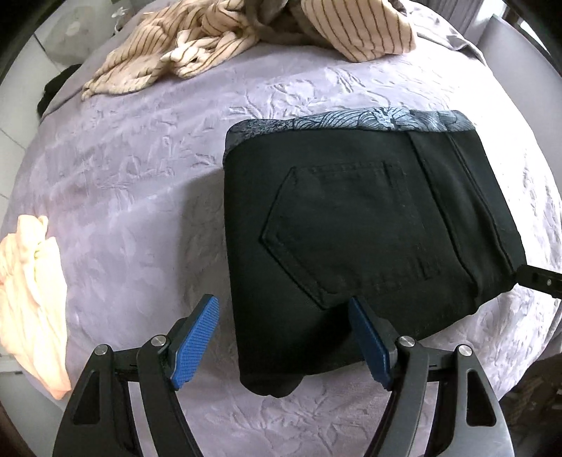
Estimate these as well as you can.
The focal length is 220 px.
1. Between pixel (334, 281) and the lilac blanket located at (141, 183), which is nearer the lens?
pixel (334, 281)
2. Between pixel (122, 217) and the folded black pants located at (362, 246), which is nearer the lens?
folded black pants located at (362, 246)
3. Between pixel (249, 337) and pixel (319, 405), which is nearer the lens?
pixel (249, 337)
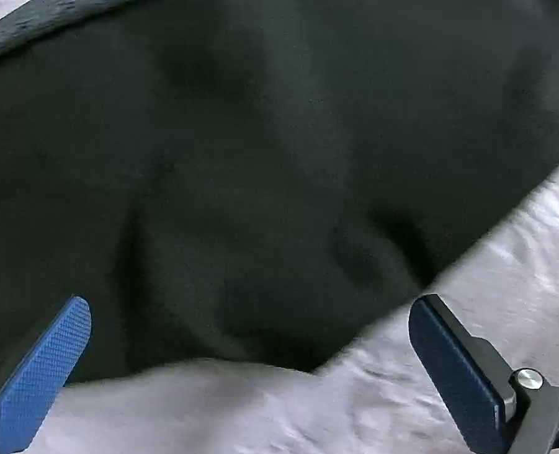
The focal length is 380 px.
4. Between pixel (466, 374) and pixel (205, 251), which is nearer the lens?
pixel (466, 374)
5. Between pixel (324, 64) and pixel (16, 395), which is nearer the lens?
pixel (16, 395)
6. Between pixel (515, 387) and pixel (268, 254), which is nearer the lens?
pixel (515, 387)
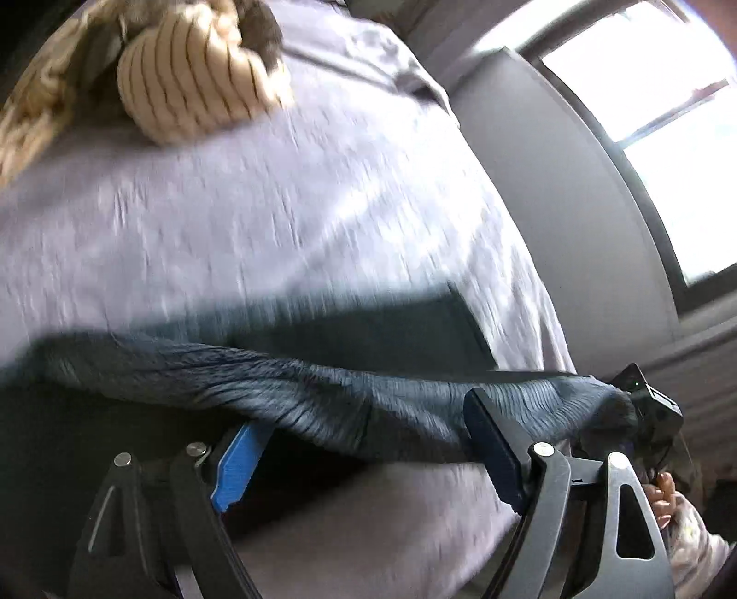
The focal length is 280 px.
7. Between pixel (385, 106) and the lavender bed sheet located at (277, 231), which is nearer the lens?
lavender bed sheet located at (277, 231)
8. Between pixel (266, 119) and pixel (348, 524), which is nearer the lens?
pixel (348, 524)
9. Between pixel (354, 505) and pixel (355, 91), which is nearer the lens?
pixel (354, 505)
